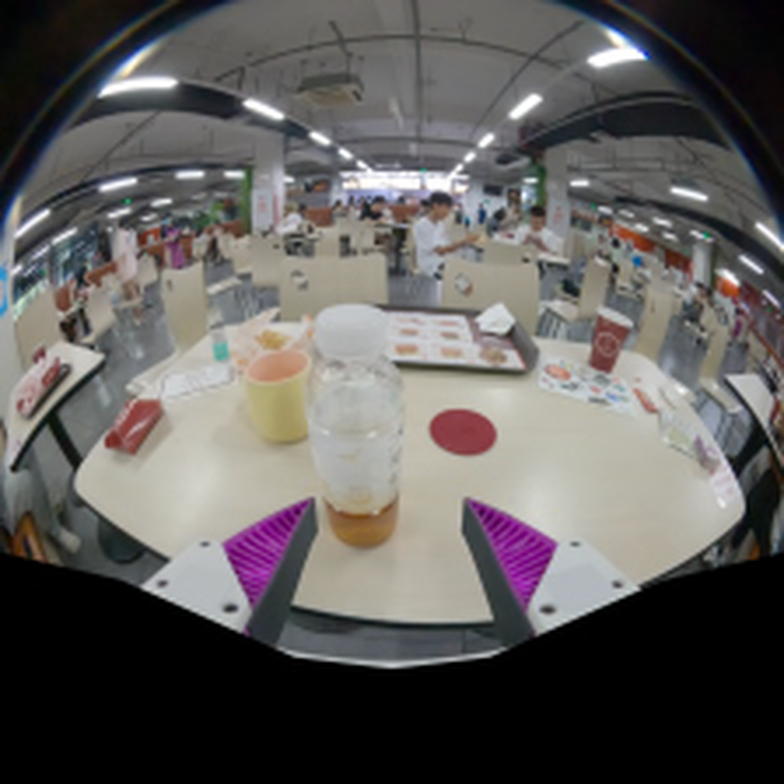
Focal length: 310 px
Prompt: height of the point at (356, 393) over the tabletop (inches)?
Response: 6.7 in

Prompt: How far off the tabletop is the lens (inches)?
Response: 10.5 in

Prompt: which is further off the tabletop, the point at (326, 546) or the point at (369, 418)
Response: the point at (369, 418)

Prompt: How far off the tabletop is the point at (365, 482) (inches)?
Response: 4.0 in

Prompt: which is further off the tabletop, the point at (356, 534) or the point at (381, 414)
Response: the point at (381, 414)

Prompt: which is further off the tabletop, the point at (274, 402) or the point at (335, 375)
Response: the point at (335, 375)

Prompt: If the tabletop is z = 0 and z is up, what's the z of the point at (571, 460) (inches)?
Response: 0.0 in

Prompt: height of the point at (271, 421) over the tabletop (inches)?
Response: 1.6 in

